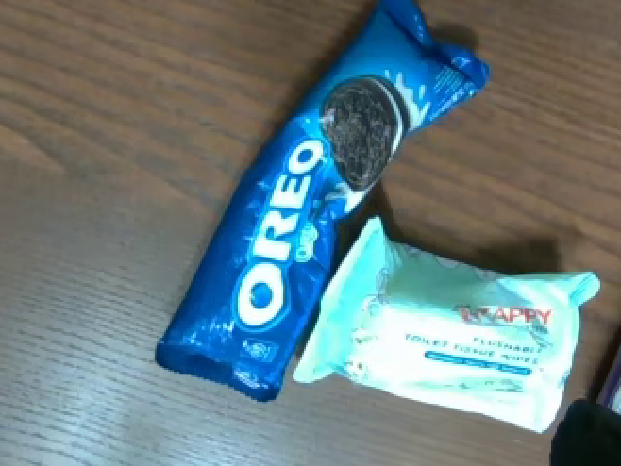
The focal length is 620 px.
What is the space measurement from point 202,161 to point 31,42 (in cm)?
9.8

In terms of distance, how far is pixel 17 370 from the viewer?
0.288 meters

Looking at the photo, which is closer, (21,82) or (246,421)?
(21,82)

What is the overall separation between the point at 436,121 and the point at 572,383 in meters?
0.147

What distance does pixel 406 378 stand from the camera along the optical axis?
0.908ft

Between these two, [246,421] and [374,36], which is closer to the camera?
[374,36]

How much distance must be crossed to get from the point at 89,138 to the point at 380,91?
0.136 metres

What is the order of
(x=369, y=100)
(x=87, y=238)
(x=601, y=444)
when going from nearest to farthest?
(x=601, y=444) < (x=369, y=100) < (x=87, y=238)

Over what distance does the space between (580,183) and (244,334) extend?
0.581 feet

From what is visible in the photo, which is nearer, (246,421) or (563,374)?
(563,374)

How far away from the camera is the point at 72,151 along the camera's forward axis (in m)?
0.281

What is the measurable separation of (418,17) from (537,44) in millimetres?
63

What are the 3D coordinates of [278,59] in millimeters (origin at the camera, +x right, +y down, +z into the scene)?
(-16, -82, 287)

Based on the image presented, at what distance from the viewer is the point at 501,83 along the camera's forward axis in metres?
0.298

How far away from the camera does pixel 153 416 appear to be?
29.6 cm

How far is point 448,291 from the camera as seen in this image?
0.273 metres

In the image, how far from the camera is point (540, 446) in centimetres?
31.7

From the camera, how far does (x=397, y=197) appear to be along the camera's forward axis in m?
0.298

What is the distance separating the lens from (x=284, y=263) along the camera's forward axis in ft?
0.879

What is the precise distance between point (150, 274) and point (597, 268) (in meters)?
0.218

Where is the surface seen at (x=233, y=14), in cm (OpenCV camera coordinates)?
(-3.7, -10.3, 28.3)

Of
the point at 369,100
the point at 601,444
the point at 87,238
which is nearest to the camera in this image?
the point at 601,444

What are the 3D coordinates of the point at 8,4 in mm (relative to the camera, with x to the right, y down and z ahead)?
(-141, -107, 272)
